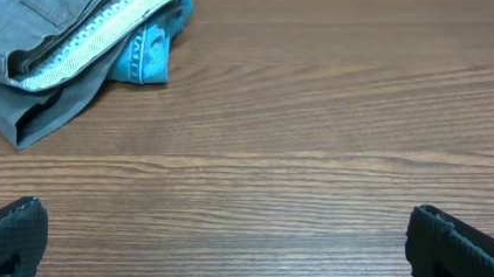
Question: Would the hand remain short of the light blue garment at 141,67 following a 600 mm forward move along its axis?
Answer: No

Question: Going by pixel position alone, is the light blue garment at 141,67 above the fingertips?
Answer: Yes.

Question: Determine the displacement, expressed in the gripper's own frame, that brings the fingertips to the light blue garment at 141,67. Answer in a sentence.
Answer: In the end effector's own frame, reaching the light blue garment at 141,67 takes a move of 0.085 m to the left, 0.072 m down and 0.263 m forward.

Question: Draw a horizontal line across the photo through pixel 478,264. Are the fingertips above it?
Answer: Yes.

